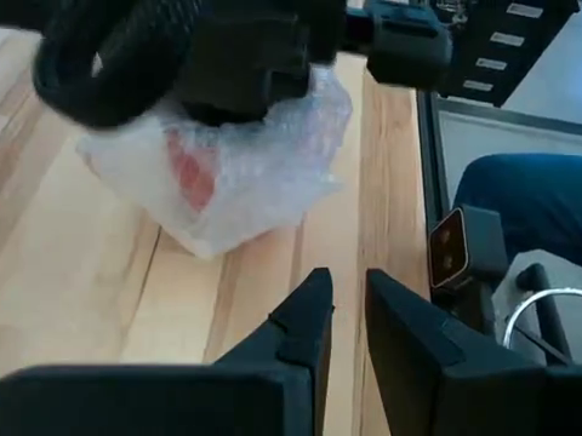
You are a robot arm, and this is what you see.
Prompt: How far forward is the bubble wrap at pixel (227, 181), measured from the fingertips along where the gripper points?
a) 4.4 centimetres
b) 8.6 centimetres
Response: b) 8.6 centimetres

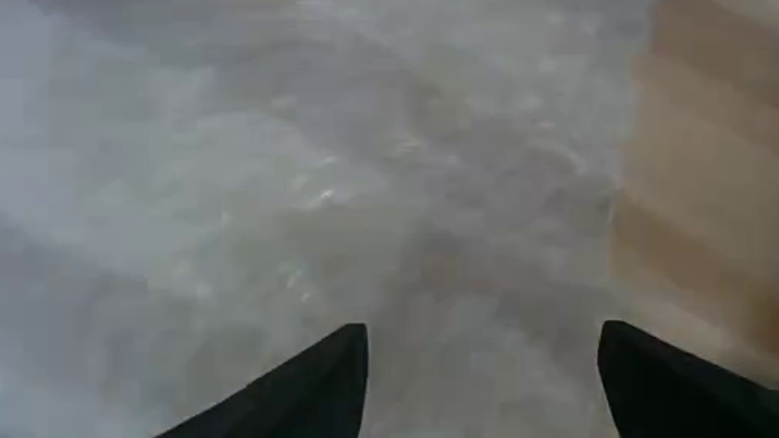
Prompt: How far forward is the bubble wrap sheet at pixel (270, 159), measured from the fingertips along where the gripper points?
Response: 1.3 centimetres

